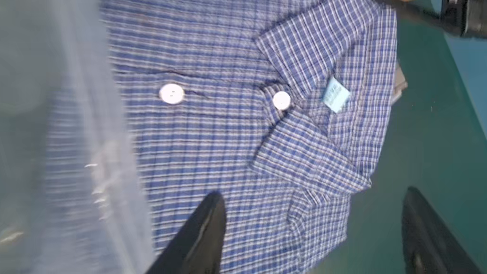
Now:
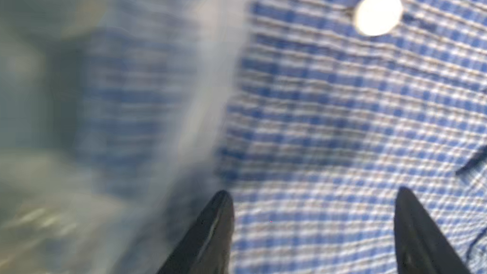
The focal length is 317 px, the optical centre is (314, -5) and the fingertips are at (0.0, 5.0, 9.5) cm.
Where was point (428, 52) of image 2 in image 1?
[205, 105]
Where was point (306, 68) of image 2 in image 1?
[144, 124]
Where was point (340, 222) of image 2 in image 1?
[187, 207]
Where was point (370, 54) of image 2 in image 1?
[174, 111]
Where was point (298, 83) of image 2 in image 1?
[142, 131]
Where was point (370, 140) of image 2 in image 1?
[189, 154]
